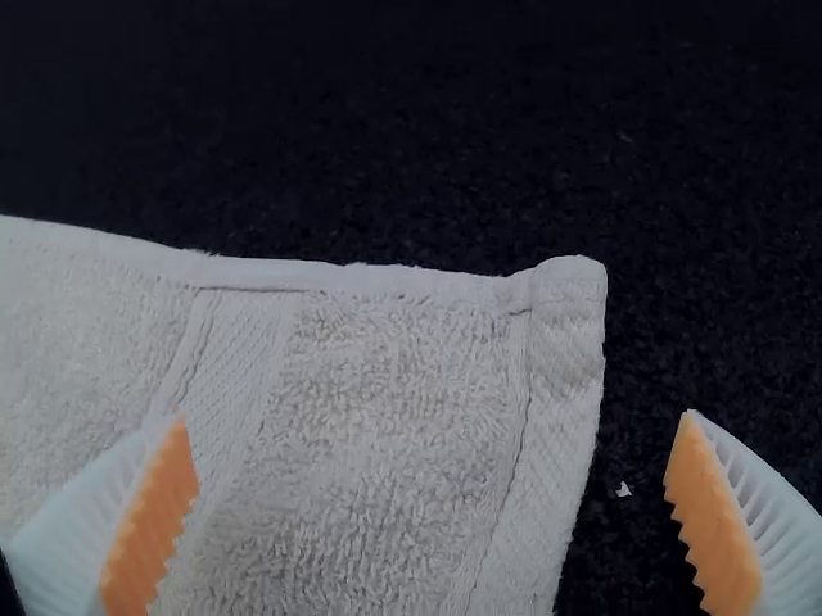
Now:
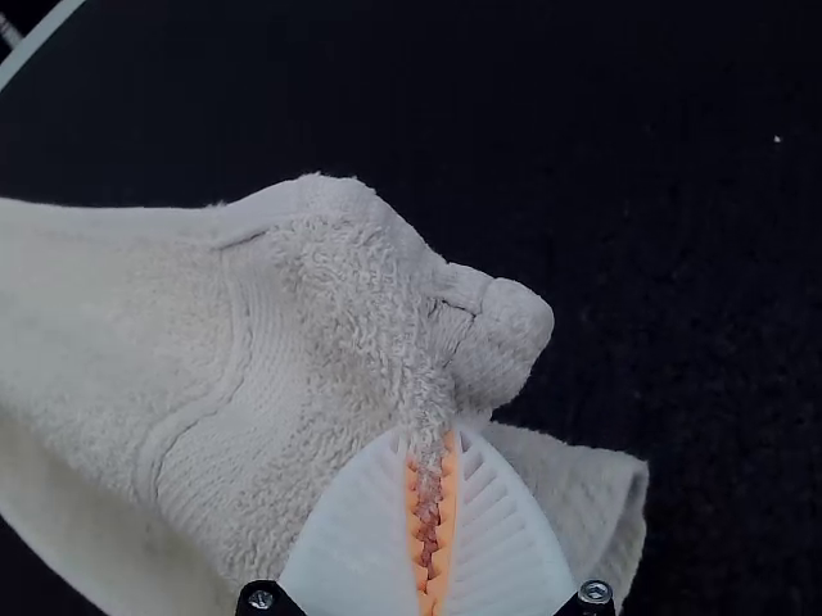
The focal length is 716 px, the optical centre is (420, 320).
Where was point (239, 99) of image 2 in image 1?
out of view
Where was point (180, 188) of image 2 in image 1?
out of view
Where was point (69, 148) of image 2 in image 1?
out of view
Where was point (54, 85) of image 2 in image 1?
out of view
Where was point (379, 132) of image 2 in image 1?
out of view
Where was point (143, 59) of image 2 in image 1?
out of view
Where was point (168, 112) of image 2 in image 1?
out of view
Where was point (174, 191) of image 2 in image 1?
out of view
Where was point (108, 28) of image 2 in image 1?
out of view
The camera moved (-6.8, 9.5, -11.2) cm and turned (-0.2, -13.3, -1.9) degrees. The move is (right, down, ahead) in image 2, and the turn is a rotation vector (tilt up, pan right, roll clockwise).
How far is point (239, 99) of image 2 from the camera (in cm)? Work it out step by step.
In image 1: out of view, so can't triangulate
Estimated depth ≈ 34.9 cm
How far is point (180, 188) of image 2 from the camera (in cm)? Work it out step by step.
In image 1: out of view, so can't triangulate
Estimated depth ≈ 31.9 cm
